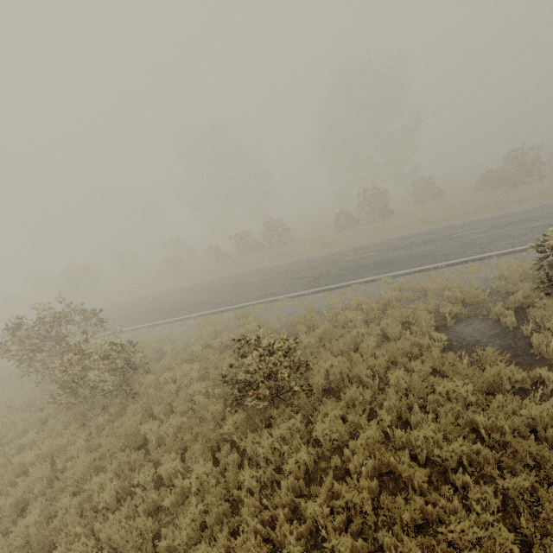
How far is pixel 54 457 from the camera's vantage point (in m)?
6.54

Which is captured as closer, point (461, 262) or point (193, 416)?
point (193, 416)

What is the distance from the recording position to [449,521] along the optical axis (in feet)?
12.1

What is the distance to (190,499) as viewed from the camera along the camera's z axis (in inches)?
183

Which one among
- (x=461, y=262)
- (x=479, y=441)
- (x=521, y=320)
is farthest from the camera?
(x=461, y=262)

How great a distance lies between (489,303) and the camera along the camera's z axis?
28.0ft

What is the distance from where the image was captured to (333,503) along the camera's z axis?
13.8 ft

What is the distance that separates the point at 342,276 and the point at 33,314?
29500 mm

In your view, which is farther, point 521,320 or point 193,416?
point 521,320

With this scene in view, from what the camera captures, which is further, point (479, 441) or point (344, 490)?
point (479, 441)

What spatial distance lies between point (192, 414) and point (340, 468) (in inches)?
151

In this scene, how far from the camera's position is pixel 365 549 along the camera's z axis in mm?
3719

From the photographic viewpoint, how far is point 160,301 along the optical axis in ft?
58.2

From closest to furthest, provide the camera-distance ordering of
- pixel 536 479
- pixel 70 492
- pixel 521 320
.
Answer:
1. pixel 536 479
2. pixel 70 492
3. pixel 521 320

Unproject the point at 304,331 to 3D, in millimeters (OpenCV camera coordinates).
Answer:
(955, 1867, 9406)

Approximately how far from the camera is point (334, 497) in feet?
14.4

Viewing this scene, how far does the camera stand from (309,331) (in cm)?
973

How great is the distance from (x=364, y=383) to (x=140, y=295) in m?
19.5
